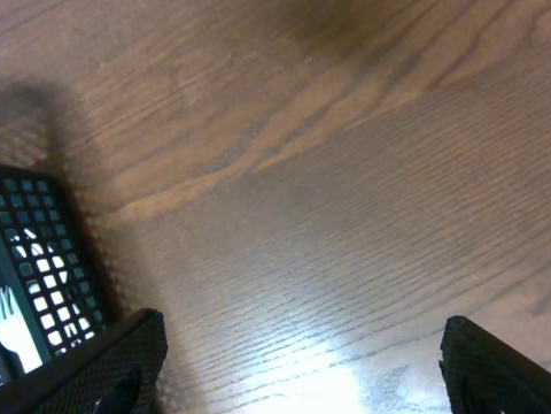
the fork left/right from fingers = left: 0.240 m
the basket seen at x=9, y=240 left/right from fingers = left: 0.182 m
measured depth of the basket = 0.230 m
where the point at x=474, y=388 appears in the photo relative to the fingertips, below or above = below
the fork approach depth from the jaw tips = 0.162 m
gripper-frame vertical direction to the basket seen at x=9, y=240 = down
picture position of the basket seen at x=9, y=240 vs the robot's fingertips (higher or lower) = higher
